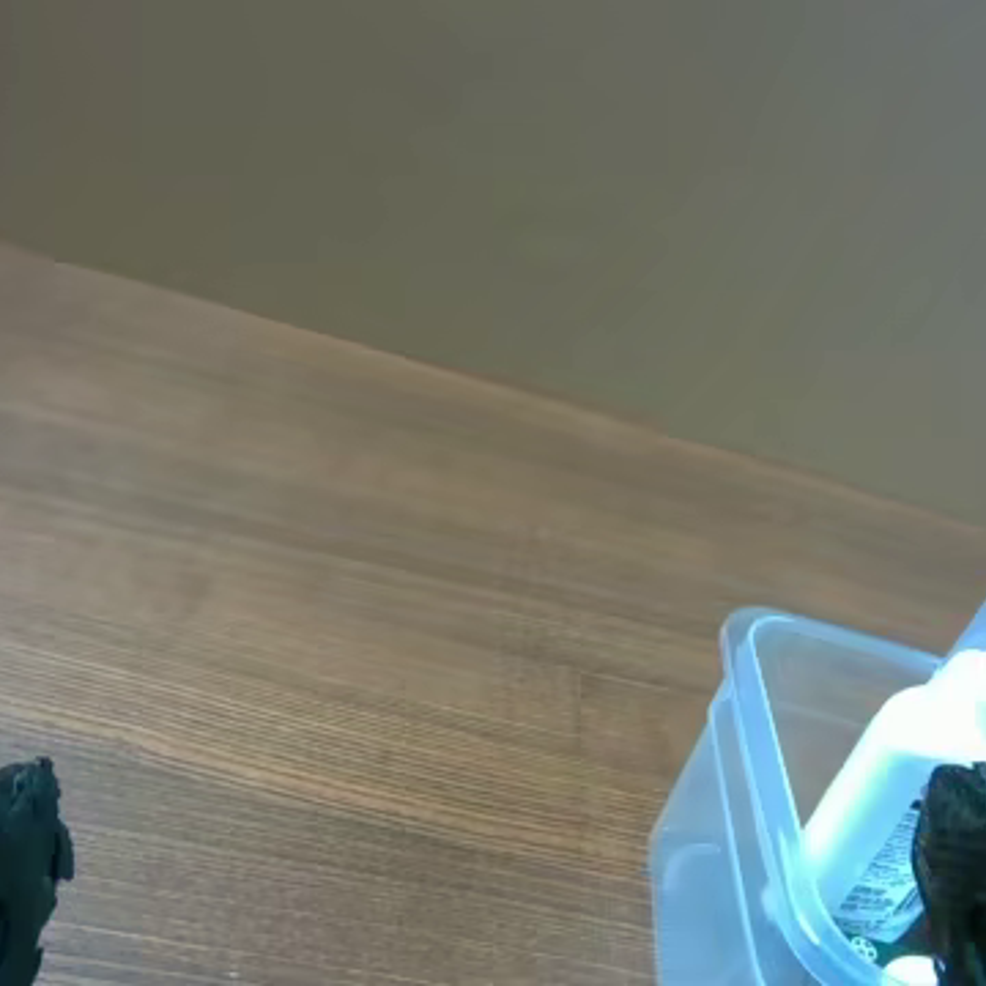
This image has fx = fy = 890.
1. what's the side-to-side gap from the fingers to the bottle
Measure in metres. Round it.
right by 0.11 metres
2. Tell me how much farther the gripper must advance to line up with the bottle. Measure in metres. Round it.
approximately 0.09 metres
